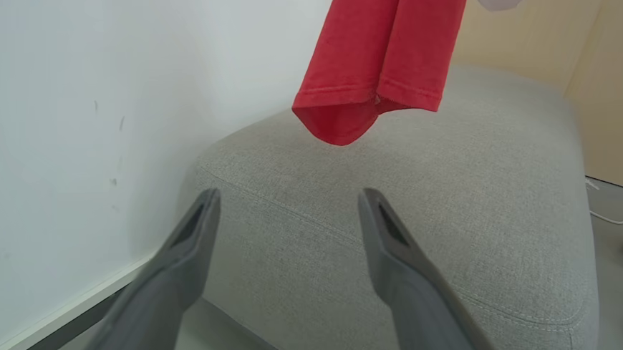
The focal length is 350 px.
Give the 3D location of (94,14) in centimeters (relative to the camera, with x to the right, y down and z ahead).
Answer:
(-28.7, -21.4, 44.1)

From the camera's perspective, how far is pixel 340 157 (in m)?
0.491

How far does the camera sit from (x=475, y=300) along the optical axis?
0.341 m

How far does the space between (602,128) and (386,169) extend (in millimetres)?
1300

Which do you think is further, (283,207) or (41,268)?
(41,268)

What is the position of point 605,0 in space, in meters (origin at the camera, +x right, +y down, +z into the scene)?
(0.975, -0.581, 1.172)

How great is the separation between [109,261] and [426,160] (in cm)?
55.0

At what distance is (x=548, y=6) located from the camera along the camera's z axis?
1248 mm

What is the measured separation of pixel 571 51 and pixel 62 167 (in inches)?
61.81

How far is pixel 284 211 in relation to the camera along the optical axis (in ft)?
1.402

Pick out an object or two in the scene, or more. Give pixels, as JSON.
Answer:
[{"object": "hanging garment", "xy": [394, 23]}]

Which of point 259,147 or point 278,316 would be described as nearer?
point 278,316

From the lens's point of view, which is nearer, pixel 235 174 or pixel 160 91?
pixel 235 174

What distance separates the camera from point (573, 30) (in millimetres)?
1243

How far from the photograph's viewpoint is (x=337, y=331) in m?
0.404

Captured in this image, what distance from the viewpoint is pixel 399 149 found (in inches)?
20.36

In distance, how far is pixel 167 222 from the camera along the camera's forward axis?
0.664 m

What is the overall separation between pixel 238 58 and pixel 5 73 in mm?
402
